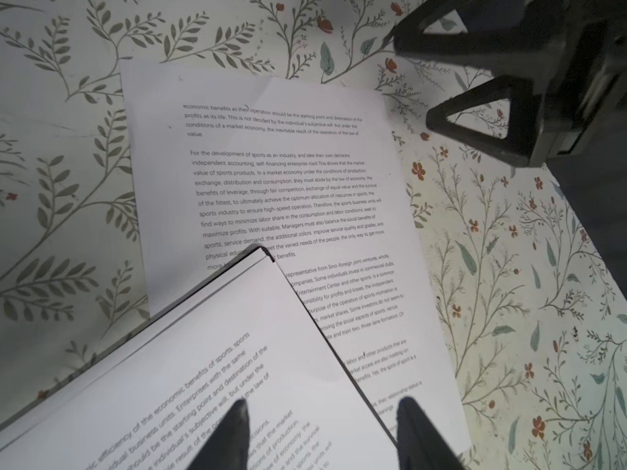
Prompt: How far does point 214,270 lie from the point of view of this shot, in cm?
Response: It's about 19.2 cm away.

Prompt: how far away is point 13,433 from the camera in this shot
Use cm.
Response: Roughly 13.8 cm.

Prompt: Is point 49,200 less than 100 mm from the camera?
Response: No

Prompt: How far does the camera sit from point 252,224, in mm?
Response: 209 mm, roughly.

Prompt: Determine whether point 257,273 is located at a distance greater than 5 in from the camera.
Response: Yes

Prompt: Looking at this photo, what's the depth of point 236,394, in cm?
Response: About 17.7 cm from the camera.

